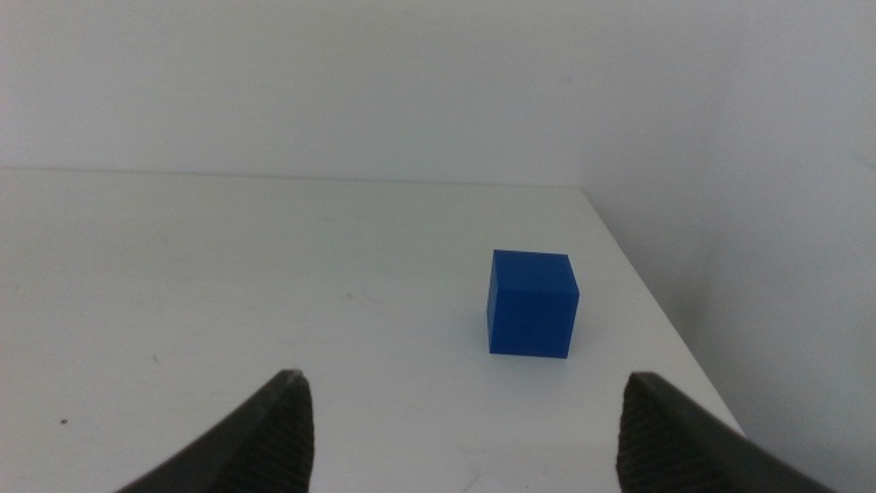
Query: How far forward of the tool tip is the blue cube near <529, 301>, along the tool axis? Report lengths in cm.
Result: approx. 23.7 centimeters
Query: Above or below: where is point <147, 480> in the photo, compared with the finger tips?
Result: below
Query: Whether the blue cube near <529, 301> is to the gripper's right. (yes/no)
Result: yes
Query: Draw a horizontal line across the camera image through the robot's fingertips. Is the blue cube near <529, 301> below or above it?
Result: above
